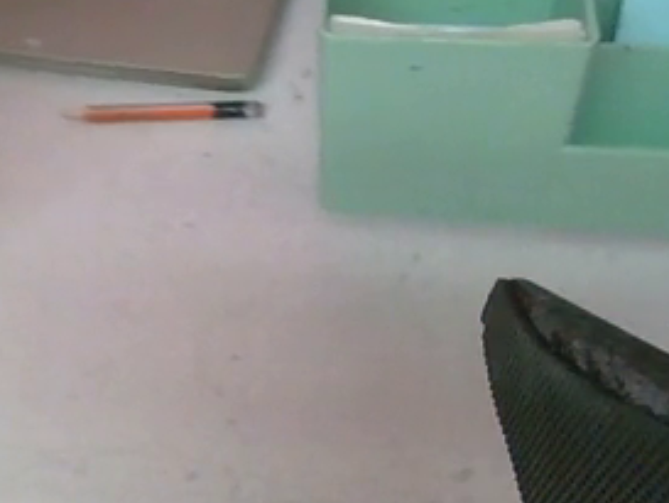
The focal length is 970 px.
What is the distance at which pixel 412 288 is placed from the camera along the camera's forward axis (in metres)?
0.36

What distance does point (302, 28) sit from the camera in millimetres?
442

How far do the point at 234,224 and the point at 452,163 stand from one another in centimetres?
8.6

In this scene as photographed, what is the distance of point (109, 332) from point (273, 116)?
0.12 m

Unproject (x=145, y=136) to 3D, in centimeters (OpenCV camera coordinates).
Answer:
(-8.0, -4.8, 40.1)

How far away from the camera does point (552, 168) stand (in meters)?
0.34

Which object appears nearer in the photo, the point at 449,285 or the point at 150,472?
the point at 150,472

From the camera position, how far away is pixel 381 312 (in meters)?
0.35

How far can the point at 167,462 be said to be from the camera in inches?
12.35

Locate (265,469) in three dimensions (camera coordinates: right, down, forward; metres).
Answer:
(-0.023, 0.069, 0.313)

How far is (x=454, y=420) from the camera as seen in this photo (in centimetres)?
32.6

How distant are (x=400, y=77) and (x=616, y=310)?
0.373 feet

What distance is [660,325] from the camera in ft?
1.15

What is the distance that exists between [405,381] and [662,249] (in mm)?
110

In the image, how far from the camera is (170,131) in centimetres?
40.3

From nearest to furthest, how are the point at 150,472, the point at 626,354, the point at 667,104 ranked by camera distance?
the point at 626,354 → the point at 150,472 → the point at 667,104

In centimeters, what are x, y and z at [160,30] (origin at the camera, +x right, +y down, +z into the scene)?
(-7.9, -10.0, 42.7)

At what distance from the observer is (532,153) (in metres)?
0.34

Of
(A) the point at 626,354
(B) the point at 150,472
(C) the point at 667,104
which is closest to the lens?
(A) the point at 626,354

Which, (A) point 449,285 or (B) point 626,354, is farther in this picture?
(A) point 449,285

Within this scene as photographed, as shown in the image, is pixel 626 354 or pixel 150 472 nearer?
pixel 626 354

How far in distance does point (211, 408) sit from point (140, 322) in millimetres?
43

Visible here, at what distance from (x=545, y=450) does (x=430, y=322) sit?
21.8 cm
